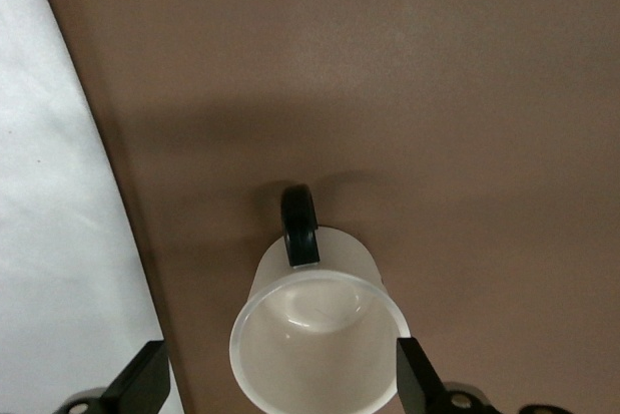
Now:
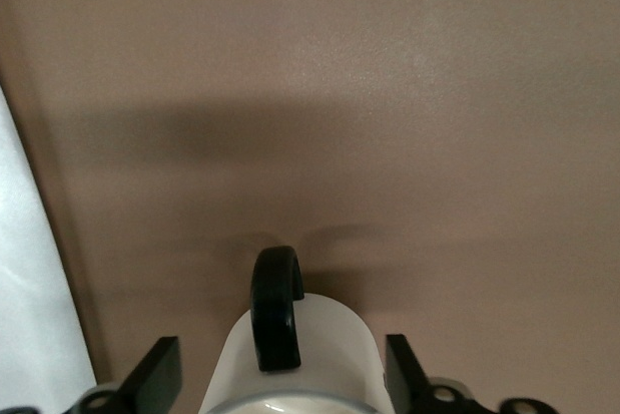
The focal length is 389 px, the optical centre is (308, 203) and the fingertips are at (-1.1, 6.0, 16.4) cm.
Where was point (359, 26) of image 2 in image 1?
[351, 12]
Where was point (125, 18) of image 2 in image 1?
[168, 21]
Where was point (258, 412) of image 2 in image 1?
[284, 326]
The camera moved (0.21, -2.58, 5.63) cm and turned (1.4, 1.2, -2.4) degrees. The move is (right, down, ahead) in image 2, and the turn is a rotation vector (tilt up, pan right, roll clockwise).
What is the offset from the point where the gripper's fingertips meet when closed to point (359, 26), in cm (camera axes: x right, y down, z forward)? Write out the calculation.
In image 1: (351, 12)
Lens distortion: small
With the camera's turn undone = (351, 12) rotated by (-1.4, -1.2, 2.4) degrees = (350, 26)
Parallax in x = 350 - 359 = -9 px, too small to triangulate
Estimated depth ~ 18.1 cm
Right of the camera = (x - centre x) * depth / focal length = (359 - 308) * 18.1 / 389 = 2.4 cm
Down from the camera = (y - centre y) * depth / focal length = (26 - 203) * 18.1 / 389 = -8.2 cm
From the fingertips = (right, down, depth) - fingertips = (2.4, -8.2, 18.1) - (-1.1, 6.0, 16.4) = (3.5, -14.2, 1.7) cm
Would closing now pinch that exact spot? no
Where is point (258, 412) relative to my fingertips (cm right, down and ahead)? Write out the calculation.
In image 1: (284, 326)
Lens distortion: small
With the camera's turn undone = (284, 326) rotated by (-1.4, -1.2, 2.4) degrees = (270, 335)
Parallax in y = 335 - 412 = -77 px
Pixels from centre = 335 - 203 = 132 px
Depth = (focal length * move down - pixels from centre * move ahead) / parallax = (389 * (-2.58) - 132 * 5.63) / (-77) = (-1003.62 - 743.16) / (-77) = -1746.78 / (-77) = 22.7 cm
Right of the camera ~ -2.9 cm
Down from the camera ~ 12.4 cm
From the fingertips = (right, down, depth) - fingertips = (-2.9, 12.4, 22.7) - (-1.1, 6.0, 16.4) = (-1.8, 6.4, 6.3) cm
Would closing now pinch that exact spot? no
